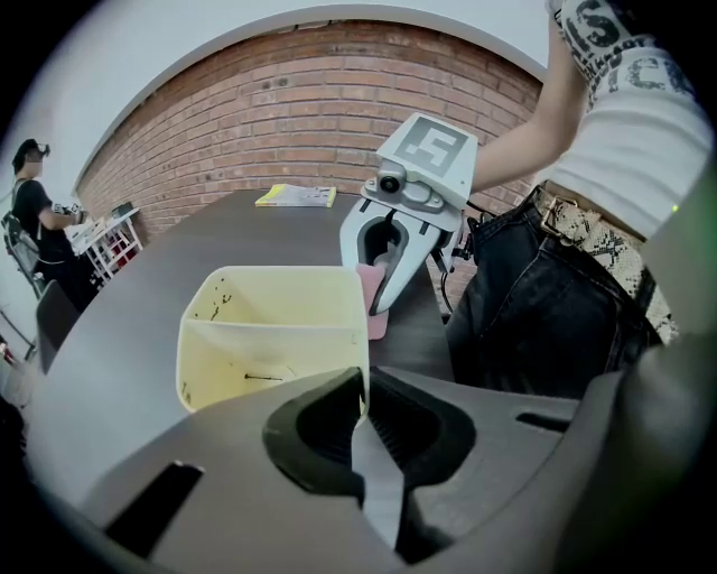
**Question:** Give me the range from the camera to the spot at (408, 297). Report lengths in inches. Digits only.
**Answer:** 10.2

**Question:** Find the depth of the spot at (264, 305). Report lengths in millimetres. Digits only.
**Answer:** 142

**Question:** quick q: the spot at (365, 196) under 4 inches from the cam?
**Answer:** Nope

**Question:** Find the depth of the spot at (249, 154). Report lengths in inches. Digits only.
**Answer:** 21.5

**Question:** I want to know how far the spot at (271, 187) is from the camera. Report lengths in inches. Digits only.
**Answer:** 25.6

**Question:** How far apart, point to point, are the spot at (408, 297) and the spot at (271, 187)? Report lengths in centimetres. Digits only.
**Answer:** 76.6

